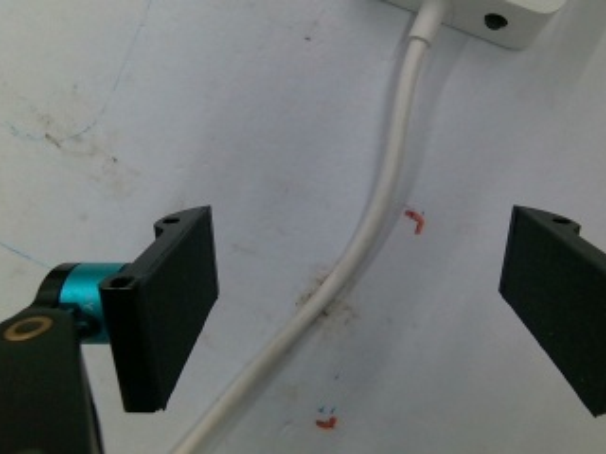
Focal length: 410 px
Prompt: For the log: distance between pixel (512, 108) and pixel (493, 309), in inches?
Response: 3.4 in

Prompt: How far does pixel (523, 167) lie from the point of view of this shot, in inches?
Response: 6.6 in

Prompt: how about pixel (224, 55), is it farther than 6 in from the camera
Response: Yes

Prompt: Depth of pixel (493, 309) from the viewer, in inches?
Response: 6.7 in

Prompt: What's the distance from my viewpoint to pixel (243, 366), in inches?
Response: 7.4 in

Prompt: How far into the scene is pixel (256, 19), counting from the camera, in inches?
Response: 7.3 in

